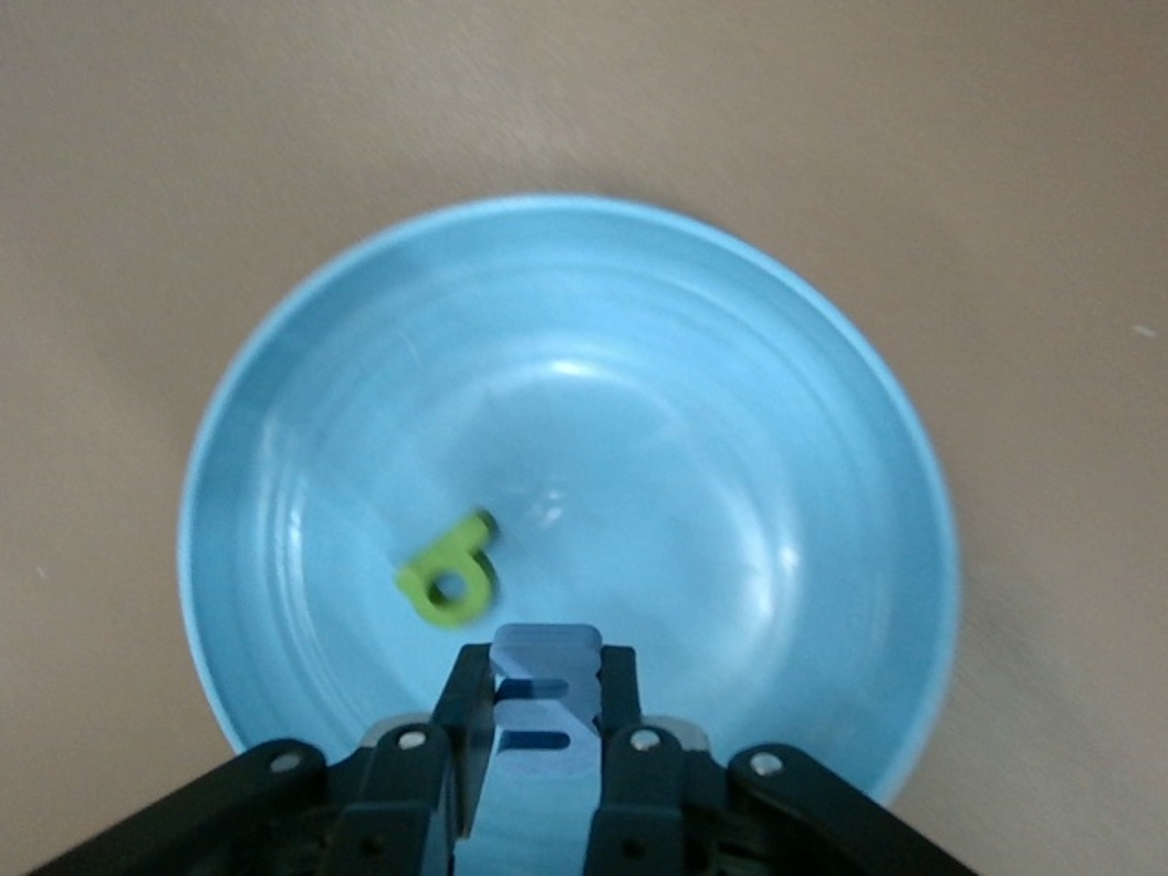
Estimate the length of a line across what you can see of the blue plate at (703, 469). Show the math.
Real size ~ 18.8 cm
Edges: (192, 458), (949, 513)
Apparent size = sqrt((949 - 192)**2 + (513 - 458)**2) = 759 px
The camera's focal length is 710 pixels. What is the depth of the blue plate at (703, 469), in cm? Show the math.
Distance from the camera = focal length * real size / apparent size = 710 * 18.8 / 759 = 17.6 cm
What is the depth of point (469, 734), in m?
0.13
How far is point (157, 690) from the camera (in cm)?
22.3
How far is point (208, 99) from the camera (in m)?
0.19
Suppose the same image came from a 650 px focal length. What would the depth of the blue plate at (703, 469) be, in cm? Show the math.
Distance from the camera = focal length * real size / apparent size = 650 * 18.8 / 759 = 16.1 cm
